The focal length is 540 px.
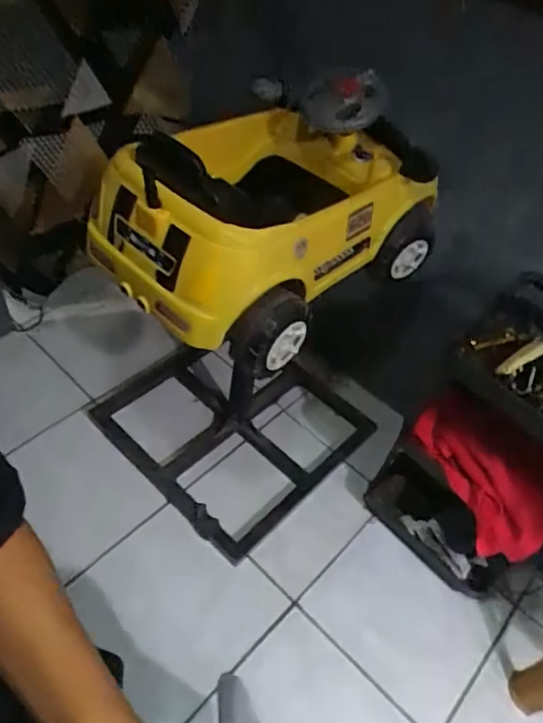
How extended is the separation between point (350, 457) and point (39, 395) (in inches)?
36.31

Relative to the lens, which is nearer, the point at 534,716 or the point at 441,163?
the point at 441,163

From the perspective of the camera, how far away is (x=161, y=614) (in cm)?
121.8

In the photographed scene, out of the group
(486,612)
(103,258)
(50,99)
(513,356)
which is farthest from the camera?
(50,99)

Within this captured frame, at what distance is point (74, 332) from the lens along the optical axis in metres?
1.744

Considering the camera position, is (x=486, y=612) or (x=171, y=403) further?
(x=171, y=403)

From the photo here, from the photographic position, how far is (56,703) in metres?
0.276

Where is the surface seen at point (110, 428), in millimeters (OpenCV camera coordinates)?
(-452, 187, 1523)

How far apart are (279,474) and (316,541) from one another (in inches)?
8.43

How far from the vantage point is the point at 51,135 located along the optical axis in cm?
150.9

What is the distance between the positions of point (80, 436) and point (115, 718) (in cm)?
131.6

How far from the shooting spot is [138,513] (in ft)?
4.635

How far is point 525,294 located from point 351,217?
1.481 feet

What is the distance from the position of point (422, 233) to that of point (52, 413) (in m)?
1.110

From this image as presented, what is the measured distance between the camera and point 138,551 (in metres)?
1.251

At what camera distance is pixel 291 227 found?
2.789 feet

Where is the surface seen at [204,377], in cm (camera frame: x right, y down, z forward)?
(-20.3, 4.8, 165.6)

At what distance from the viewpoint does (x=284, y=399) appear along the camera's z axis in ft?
5.433

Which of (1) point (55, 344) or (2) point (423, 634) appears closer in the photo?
(2) point (423, 634)

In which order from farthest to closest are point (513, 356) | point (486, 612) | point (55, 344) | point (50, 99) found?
point (55, 344), point (50, 99), point (486, 612), point (513, 356)

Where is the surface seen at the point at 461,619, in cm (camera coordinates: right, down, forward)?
(45.8, 62.2, 130.9)

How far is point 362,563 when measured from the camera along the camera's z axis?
4.477ft

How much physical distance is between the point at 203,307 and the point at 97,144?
3.051 ft
